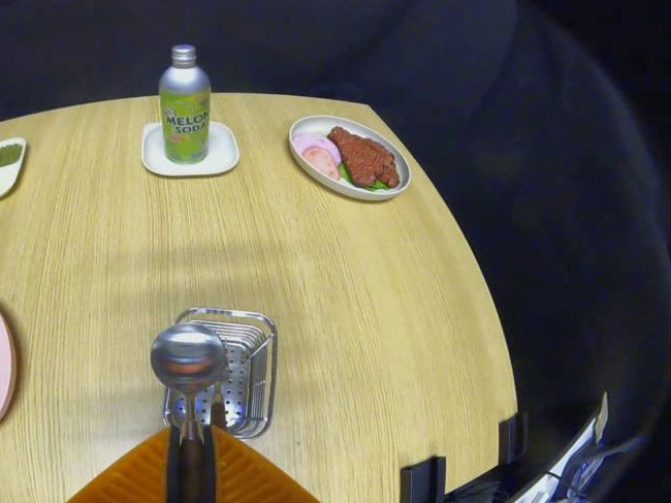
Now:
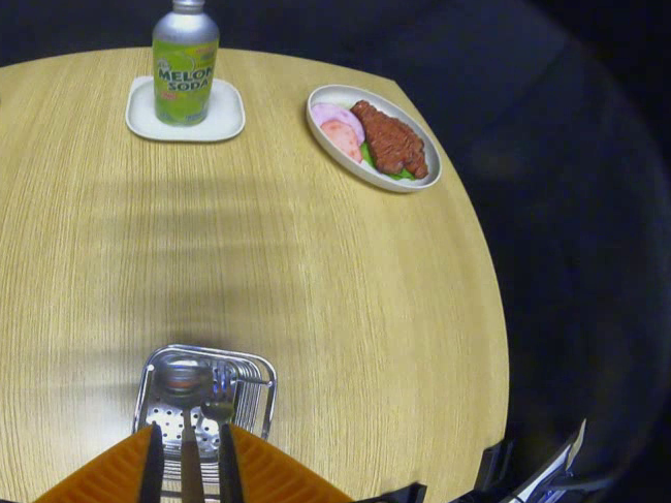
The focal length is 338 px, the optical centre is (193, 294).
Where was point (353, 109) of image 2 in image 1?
[329, 136]
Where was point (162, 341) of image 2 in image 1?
hidden
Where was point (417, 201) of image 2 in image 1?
[393, 207]
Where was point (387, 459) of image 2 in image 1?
[397, 430]
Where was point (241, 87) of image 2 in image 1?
[233, 126]
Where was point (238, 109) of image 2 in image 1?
[233, 146]
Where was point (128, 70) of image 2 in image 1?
[139, 117]
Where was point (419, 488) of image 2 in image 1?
[440, 460]
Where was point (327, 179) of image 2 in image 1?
[311, 196]
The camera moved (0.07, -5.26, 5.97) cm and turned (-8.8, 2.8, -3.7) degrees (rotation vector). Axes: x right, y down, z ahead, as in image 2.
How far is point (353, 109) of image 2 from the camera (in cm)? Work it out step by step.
Same point in image 1: (329, 136)
Lens distortion: too large to triangulate
Estimated depth ≈ 34.5 cm
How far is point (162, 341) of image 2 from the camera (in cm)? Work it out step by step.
Same point in image 1: hidden, so can't triangulate
Estimated depth ≈ 27.9 cm
